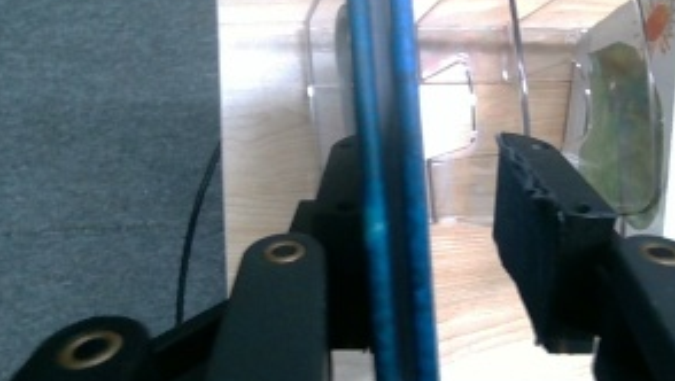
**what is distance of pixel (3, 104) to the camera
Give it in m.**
0.904 metres

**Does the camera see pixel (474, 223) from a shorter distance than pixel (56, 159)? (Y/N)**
Y

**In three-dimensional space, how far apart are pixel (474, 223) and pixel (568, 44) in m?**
0.168 metres

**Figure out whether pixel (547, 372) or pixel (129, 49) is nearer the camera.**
pixel (547, 372)

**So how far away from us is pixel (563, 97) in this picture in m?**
0.380 metres

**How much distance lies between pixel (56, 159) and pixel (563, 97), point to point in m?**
0.857 metres

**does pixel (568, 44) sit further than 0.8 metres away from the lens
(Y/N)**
N

